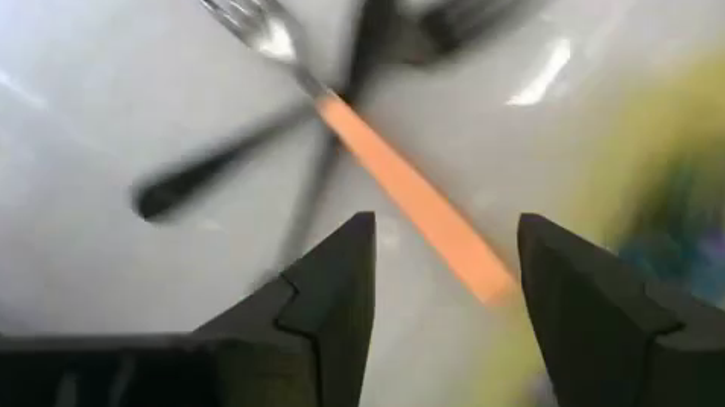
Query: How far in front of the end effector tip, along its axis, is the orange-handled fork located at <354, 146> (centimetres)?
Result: 10.4
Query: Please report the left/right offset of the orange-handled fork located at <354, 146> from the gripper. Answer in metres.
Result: left 0.032
